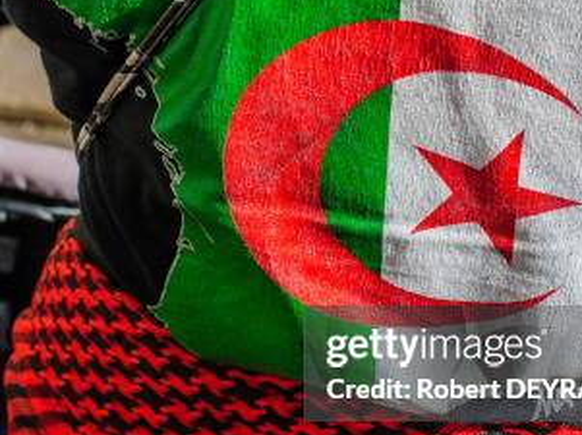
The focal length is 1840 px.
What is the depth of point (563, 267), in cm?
68.7
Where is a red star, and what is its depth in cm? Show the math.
Position in the image: (488, 196)
Edge pixels: (420, 153), (579, 205)
Span in pixels = √((579 - 420)² + (205 - 153)²) = 167 px
Actual span ≈ 6.1 cm
Depth = focal length · actual span / span in pixels = 1840 · 6.1 / 167 = 67.2 cm
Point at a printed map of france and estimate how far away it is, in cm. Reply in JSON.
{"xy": [430, 128], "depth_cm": 66.6}
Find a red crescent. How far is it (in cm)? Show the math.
Position in the image: (302, 140)
Edge pixels: (271, 275), (407, 24)
Span in pixels = √((407 - 271)² + (275 - 24)²) = 285 px
Actual span ≈ 10.5 cm
Depth = focal length · actual span / span in pixels = 1840 · 10.5 / 285 = 67.8 cm
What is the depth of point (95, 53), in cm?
70.6
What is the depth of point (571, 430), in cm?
71.7
